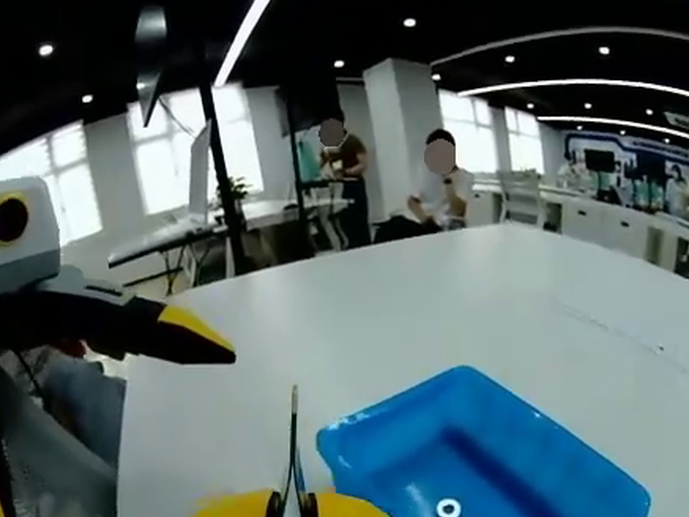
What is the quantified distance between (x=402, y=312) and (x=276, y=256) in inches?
95.93

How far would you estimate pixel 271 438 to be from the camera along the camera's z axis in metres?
0.23

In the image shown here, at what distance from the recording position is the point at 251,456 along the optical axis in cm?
20.8

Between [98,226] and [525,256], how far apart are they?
4.40 meters

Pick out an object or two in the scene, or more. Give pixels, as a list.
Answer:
- tweezers (294,454)
- container (569,478)

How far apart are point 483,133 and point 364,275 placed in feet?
18.30

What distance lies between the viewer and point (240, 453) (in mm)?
211

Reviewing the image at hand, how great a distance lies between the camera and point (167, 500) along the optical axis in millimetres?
160

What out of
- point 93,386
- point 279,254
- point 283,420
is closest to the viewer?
point 283,420

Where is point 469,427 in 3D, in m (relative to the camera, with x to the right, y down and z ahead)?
(0.095, 0.115, 0.206)

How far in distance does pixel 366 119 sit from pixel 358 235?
278.7cm

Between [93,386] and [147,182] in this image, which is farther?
[147,182]

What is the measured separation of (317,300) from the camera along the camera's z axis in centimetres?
51.2

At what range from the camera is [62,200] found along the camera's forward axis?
3.07 metres

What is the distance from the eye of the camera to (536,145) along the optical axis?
561.5cm

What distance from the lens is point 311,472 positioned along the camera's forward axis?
19.3cm

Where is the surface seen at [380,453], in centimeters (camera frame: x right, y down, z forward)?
(2.7, 12.2, 18.6)
